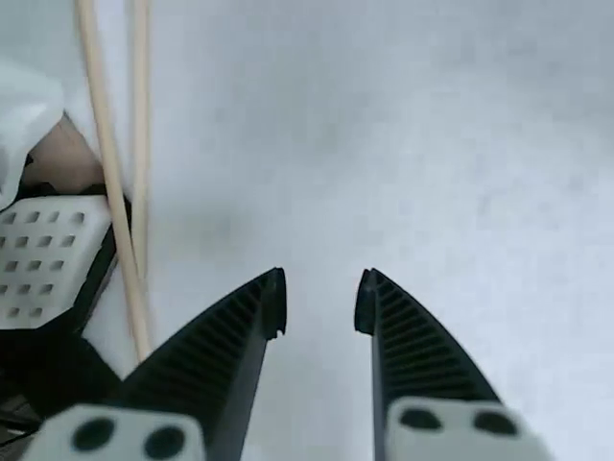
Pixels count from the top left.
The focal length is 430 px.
Question: Compare the depth of the point at (152,425) and the point at (63,198); which is closer to the camera? Answer in JSON.
Answer: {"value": "point at (152,425)"}

Question: What depth does the camera see the point at (15,39) at (mm)? Answer in JSON.
Answer: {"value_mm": 168}

Question: Based on this photo, what's the distance between the point at (152,425) and the point at (83,426) (mm)? Answer in JSON.
Answer: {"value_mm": 11}

Question: What's the as-the-crow-flies distance from the point at (293,325) to the point at (15,39) (mm)? Answer in JSON.
Answer: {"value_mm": 158}

Question: ok so the point at (293,325) and the point at (83,426), which one is further away from the camera in this shot
Answer in JSON.
Answer: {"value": "point at (293,325)"}

